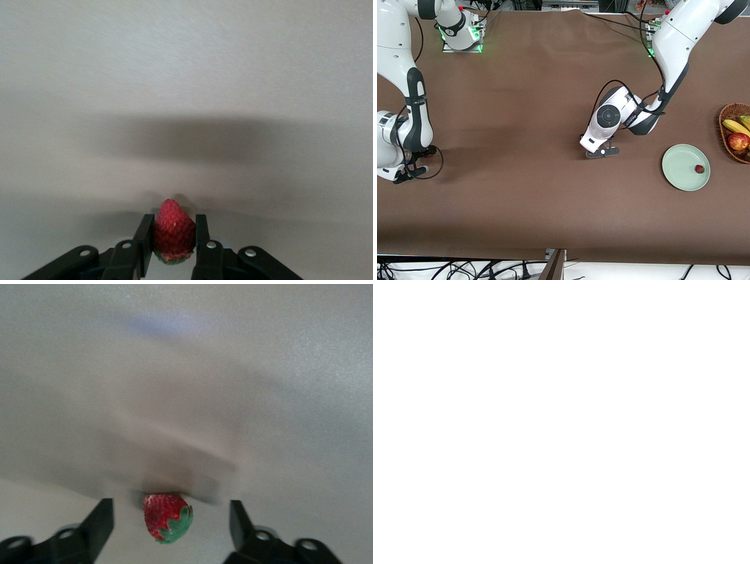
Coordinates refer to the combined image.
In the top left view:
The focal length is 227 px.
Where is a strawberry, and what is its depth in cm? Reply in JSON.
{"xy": [174, 235], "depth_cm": 13.8}
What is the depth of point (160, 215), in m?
0.149
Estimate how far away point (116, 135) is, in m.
0.154
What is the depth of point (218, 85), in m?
0.146
